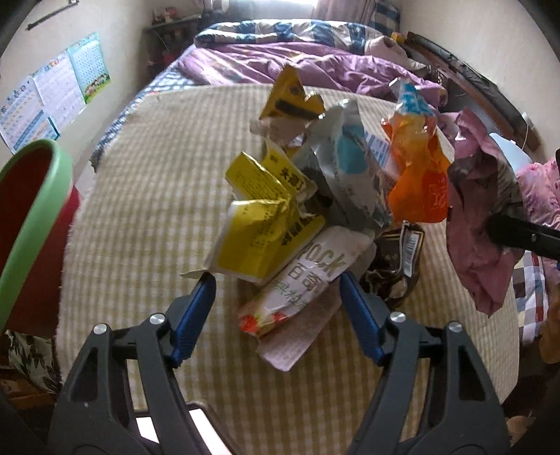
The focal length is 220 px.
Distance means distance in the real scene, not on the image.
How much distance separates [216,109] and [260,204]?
0.200 meters

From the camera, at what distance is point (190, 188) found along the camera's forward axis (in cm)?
17.1

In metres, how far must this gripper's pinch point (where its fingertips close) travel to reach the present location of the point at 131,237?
0.119

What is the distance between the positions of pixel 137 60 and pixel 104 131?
0.962 m

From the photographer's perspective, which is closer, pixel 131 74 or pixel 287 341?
pixel 287 341

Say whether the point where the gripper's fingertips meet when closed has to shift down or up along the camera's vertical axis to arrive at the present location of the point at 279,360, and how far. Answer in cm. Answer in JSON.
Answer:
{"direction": "down", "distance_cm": 4.0}

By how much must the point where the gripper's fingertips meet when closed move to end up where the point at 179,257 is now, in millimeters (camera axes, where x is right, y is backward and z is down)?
(-70, -10, -8)

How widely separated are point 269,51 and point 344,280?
57.51 inches

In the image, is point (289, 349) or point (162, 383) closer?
point (162, 383)

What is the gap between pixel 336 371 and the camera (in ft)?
0.367

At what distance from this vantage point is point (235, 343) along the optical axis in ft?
0.383

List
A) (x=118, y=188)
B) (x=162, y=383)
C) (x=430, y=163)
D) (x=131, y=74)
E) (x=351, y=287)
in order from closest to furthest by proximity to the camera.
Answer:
1. (x=162, y=383)
2. (x=351, y=287)
3. (x=430, y=163)
4. (x=118, y=188)
5. (x=131, y=74)

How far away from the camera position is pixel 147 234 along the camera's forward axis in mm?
145

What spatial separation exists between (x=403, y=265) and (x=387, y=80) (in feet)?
3.815

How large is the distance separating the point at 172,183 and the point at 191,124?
8.8 centimetres

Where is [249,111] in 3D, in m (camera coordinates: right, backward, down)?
(-0.035, -0.236, -0.132)

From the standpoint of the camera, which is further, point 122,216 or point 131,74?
point 131,74

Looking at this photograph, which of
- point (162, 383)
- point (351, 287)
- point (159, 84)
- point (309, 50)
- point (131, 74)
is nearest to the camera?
point (162, 383)

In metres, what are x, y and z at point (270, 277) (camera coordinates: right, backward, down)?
(-0.004, -0.109, 0.030)

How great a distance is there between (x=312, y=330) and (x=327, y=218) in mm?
62

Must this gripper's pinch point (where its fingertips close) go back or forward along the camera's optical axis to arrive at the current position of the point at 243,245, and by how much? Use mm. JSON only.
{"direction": "back", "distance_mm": 33}

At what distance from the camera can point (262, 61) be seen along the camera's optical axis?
36.77 inches

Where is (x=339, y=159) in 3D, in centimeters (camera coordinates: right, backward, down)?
(3.1, -10.3, -3.0)

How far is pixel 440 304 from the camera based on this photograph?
13.9 cm

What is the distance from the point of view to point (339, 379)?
109 mm

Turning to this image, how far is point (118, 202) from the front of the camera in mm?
155

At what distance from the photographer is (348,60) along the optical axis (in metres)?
0.924
